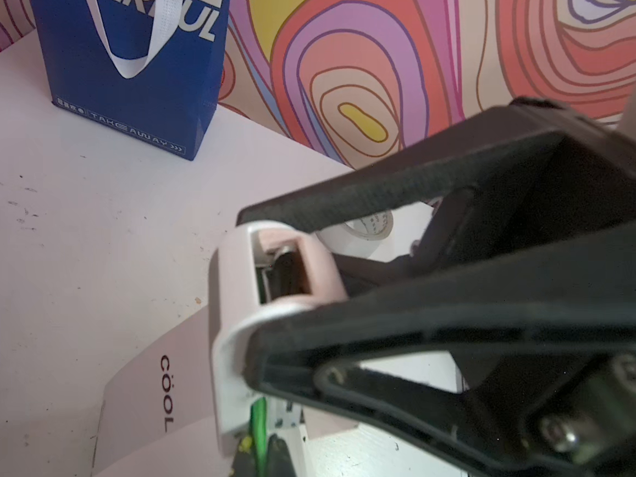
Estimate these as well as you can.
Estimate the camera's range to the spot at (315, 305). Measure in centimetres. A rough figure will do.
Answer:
~8 centimetres.
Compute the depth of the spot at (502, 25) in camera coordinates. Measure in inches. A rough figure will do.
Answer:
~20 inches.
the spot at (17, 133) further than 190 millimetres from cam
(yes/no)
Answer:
Yes.
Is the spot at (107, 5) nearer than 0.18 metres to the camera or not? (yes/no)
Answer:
No.
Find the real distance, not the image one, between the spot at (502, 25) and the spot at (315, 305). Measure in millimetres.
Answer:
~560 millimetres.
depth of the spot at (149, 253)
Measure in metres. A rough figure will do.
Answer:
~0.39 metres.
